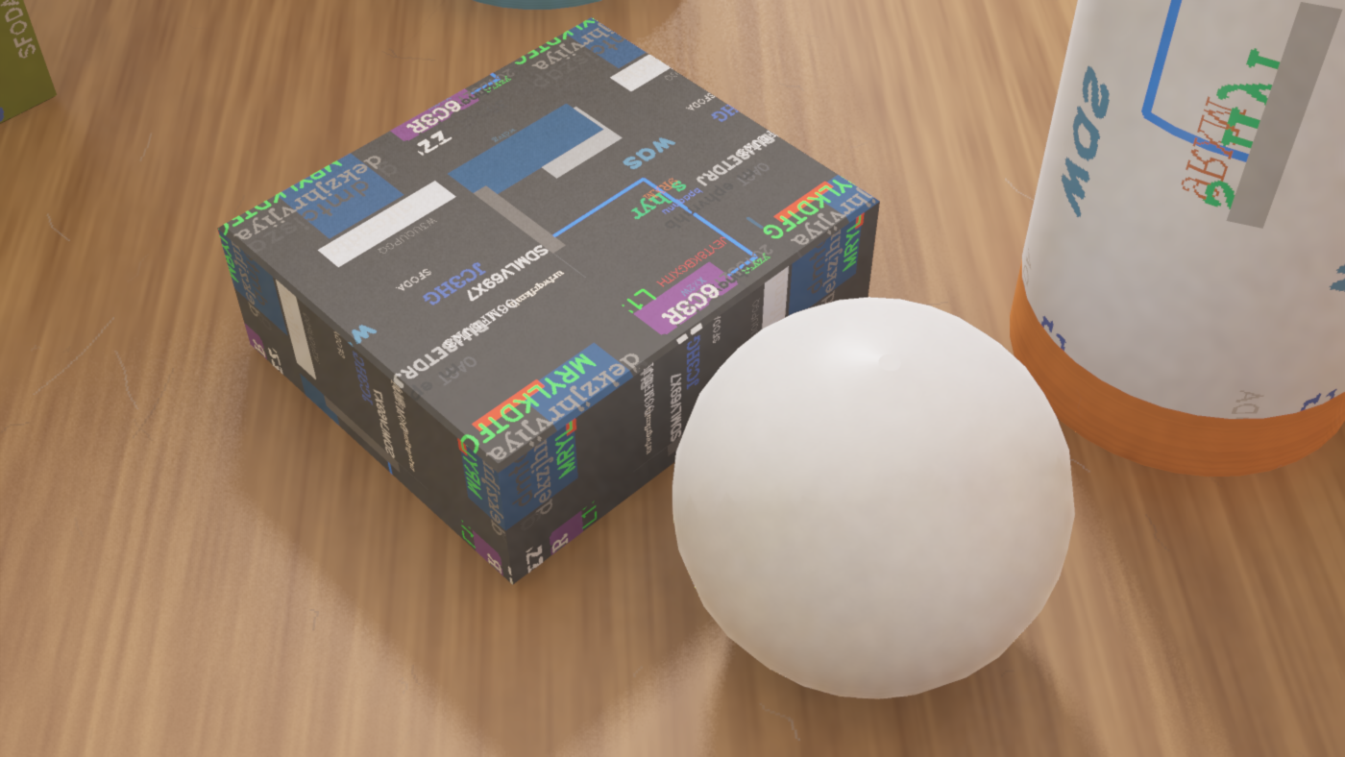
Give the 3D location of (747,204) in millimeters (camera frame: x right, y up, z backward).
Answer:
(13, 29, -273)

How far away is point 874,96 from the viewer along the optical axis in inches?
13.36

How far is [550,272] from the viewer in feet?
0.860

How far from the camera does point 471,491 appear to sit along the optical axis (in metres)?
0.248

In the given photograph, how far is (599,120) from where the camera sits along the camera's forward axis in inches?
11.32

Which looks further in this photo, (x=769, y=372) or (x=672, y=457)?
(x=672, y=457)

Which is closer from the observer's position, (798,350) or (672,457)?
(798,350)

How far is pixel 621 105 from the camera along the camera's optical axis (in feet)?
0.953

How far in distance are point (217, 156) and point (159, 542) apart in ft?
0.314

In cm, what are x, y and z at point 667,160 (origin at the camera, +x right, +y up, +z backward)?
(-0.1, 3.7, -28.0)

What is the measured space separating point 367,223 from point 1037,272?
11.2 centimetres

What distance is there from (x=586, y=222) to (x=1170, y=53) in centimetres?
9.7

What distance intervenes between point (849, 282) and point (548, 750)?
0.097 m

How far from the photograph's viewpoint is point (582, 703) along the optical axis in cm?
24.4

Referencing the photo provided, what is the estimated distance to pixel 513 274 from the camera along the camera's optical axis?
26.2cm

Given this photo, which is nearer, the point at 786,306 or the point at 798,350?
the point at 798,350

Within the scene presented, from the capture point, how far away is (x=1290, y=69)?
0.694 feet

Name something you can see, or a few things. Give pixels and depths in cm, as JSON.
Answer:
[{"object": "ball", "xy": [873, 498], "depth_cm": 20.5}]
